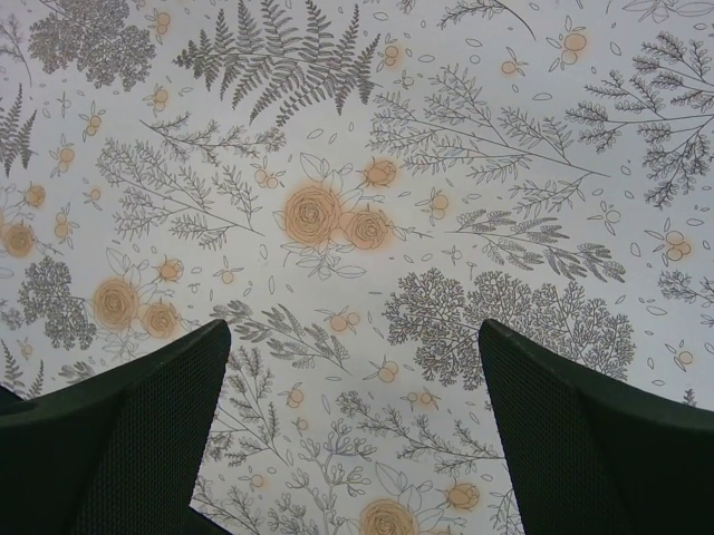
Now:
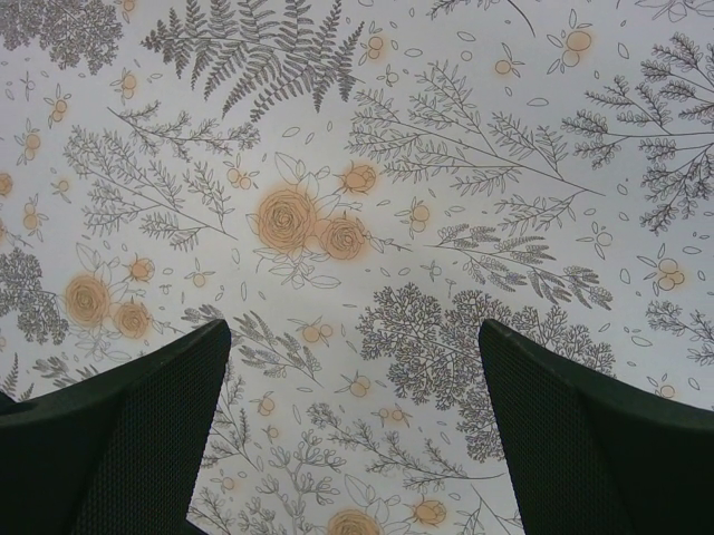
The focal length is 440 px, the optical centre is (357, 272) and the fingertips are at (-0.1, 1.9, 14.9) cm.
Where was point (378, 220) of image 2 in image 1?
[400, 210]
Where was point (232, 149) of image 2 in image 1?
[259, 152]
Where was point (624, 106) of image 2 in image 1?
[620, 96]
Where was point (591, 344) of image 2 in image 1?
[609, 316]
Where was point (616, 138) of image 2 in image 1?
[616, 124]
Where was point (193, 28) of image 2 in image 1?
[222, 46]
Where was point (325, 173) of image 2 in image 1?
[348, 169]
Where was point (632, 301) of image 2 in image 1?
[643, 273]
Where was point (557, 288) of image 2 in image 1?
[572, 264]
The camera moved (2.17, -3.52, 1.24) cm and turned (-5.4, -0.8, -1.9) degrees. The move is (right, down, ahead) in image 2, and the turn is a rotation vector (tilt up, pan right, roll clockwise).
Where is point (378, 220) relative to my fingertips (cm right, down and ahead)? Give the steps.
Match in image 1: (400, 210)
Lens distortion: small
Corrected for the turn = (400, 210) rotated by (5.4, 0.8, 1.9) degrees = (410, 168)
Shift in y = 168 - 220 = -52 px
Pixels from centre = 168 - 272 = -104 px
Depth = (focal length * move down - pixels from centre * move ahead) / shift = (440 * (-3.52) - (-104) * 1.24) / (-52) = (-1548.8 - (-128.96)) / (-52) = -1419.84 / (-52) = 27.3 cm
Right of the camera = (x - centre x) * depth / focal length = (378 - 357) * 27.3 / 440 = 1.3 cm
Down from the camera = (y - centre y) * depth / focal length = (220 - 272) * 27.3 / 440 = -3.2 cm
Offset = (right, down, depth) - fingertips = (1.3, -3.2, 27.3) - (-0.1, 1.9, 14.9) = (1.4, -5.1, 12.4) cm
Would the fingertips close on that exact spot? no
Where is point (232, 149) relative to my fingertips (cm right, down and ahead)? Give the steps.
Match in image 1: (259, 152)
Lens distortion: small
Corrected for the turn = (259, 152) rotated by (5.4, 0.8, 1.9) degrees = (267, 103)
Shift in y = 103 - 149 = -46 px
Pixels from centre = 103 - 272 = -169 px
Depth = (focal length * move down - pixels from centre * move ahead) / shift = (440 * (-3.52) - (-169) * 1.24) / (-46) = (-1548.8 - (-209.56)) / (-46) = -1339.24 / (-46) = 29.1 cm
Right of the camera = (x - centre x) * depth / focal length = (232 - 357) * 29.1 / 440 = -8.3 cm
Down from the camera = (y - centre y) * depth / focal length = (149 - 272) * 29.1 / 440 = -8.1 cm
Offset = (right, down, depth) - fingertips = (-8.3, -8.1, 29.1) - (-0.1, 1.9, 14.9) = (-8.2, -10.0, 14.2) cm
Would the fingertips close on that exact spot? no
